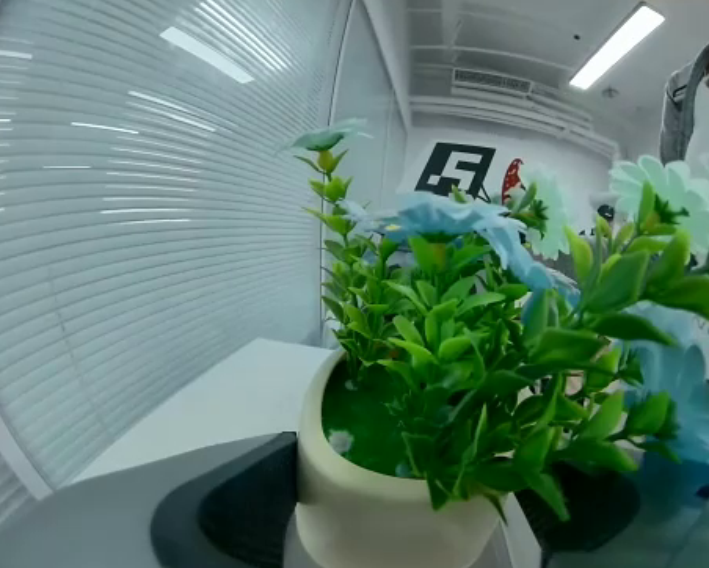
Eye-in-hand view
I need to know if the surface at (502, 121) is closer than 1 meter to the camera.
no
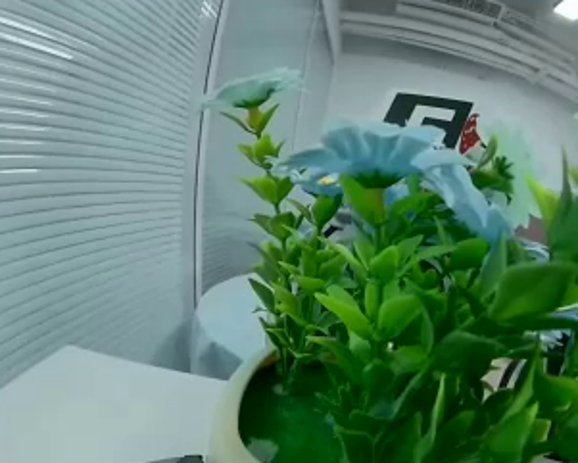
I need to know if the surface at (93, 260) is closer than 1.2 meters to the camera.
yes
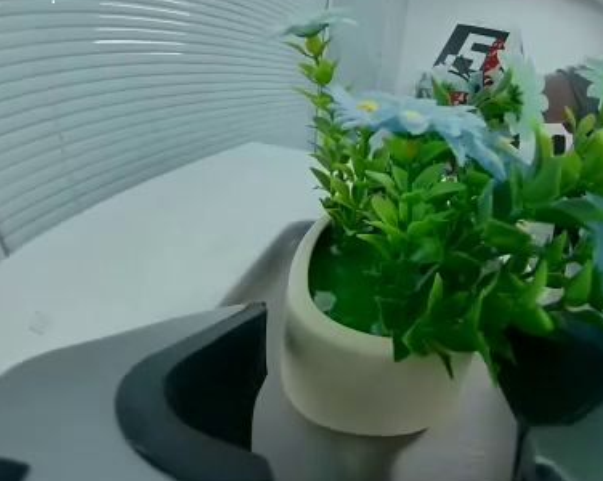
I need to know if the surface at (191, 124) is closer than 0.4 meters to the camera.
no
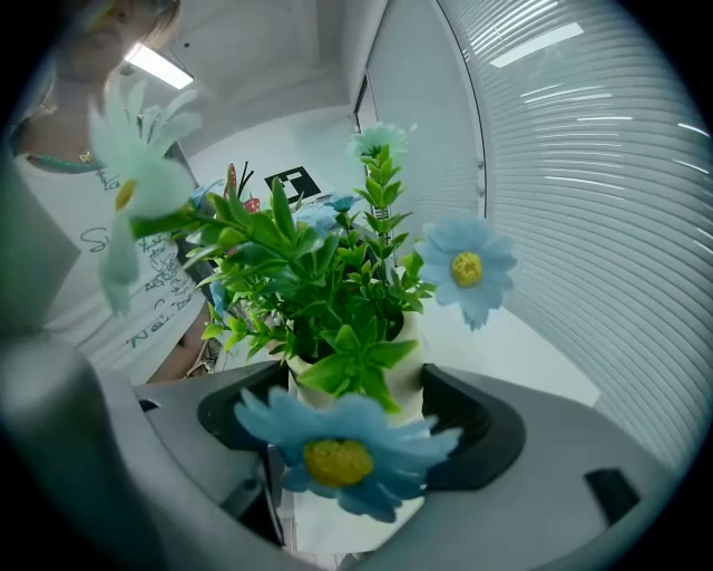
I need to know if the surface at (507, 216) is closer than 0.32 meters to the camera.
no
